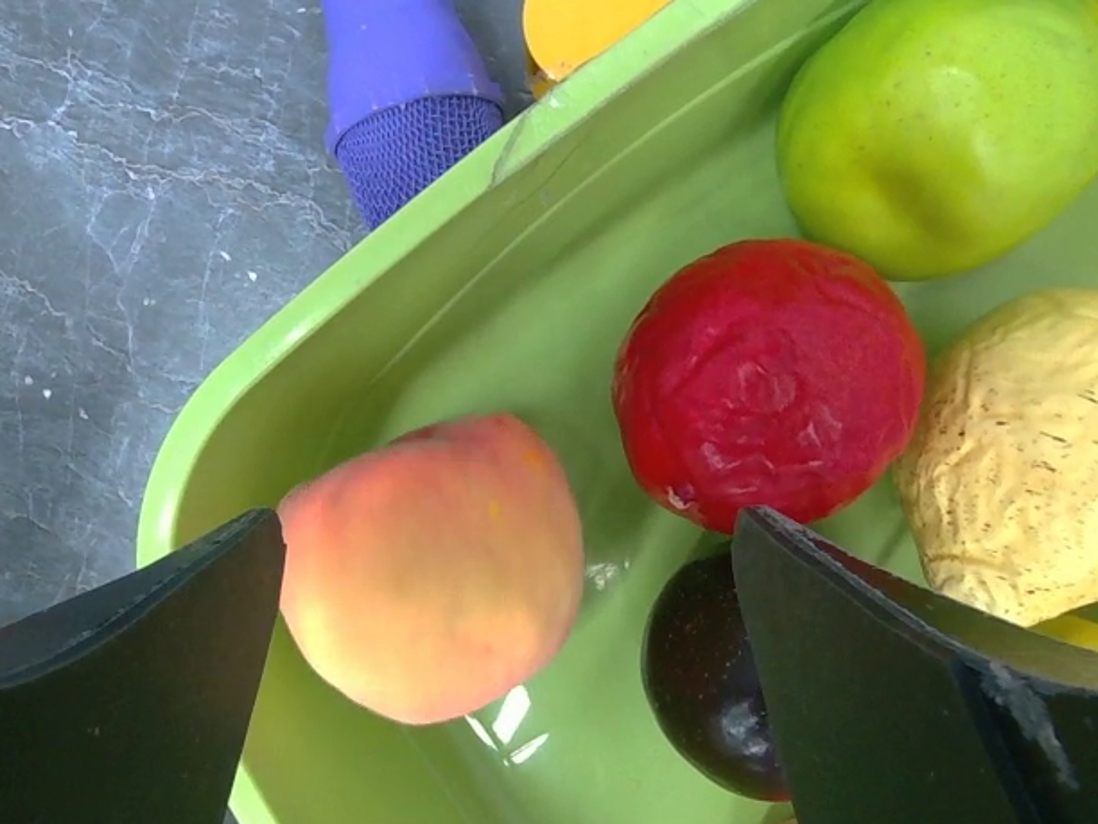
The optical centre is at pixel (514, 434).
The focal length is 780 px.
Operator: In the camera's frame, with x right, y down, z forward, what is the (x, y, z) position of the green apple in centimeters?
Robot: (9.3, -6.7, 16.7)
Operator: Using a camera-centered coordinate system with x right, y down, z forward, where is the dark plum, in centimeters?
Robot: (4.6, 5.9, 19.0)
